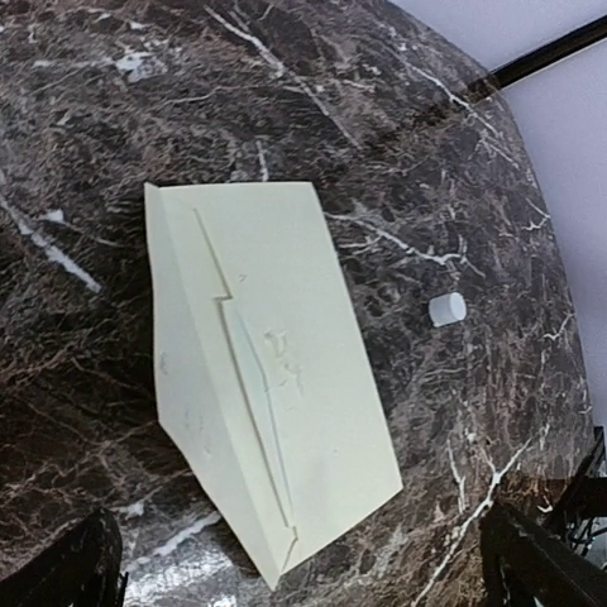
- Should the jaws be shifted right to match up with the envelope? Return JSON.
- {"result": false}
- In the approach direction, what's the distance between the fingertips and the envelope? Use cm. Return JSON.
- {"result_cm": 12.3}
